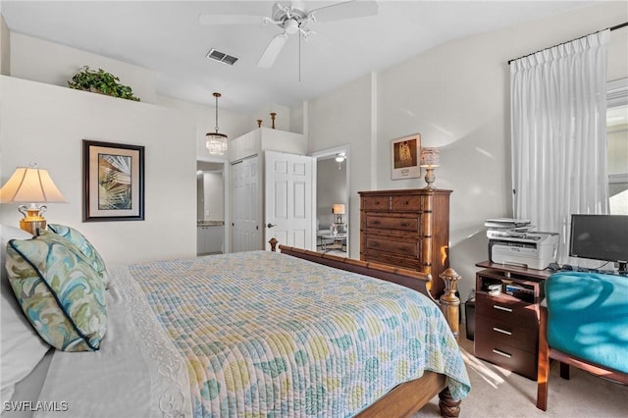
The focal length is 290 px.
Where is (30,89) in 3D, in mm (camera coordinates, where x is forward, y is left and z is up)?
(2764, 2694, 1135)

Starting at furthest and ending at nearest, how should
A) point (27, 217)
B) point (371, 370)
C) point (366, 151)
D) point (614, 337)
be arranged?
point (366, 151), point (27, 217), point (614, 337), point (371, 370)

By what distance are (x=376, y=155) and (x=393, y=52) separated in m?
1.25

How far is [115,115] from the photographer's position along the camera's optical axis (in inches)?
126

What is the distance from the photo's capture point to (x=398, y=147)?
12.1 feet

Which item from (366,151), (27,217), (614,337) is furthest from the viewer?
(366,151)

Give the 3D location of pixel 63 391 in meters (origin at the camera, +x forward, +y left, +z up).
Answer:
(0.74, 0.64, -0.46)

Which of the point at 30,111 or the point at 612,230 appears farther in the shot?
the point at 30,111

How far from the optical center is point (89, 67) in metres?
3.41

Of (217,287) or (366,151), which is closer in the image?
(217,287)

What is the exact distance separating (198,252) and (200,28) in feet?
15.5

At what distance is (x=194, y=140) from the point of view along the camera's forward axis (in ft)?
12.1

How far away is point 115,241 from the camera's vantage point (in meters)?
3.19

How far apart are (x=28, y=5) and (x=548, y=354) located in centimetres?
485

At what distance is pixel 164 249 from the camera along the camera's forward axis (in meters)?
3.49

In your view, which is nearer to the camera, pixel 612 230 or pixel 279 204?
pixel 612 230

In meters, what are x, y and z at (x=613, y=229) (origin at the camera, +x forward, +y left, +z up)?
(1.93, -1.99, -0.13)

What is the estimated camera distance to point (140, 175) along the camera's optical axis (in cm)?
332

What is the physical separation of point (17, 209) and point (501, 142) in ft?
15.3

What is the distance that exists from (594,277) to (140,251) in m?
3.89

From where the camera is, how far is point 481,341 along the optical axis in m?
2.29

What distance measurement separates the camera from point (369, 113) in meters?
3.98

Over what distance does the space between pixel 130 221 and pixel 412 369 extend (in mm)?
3236
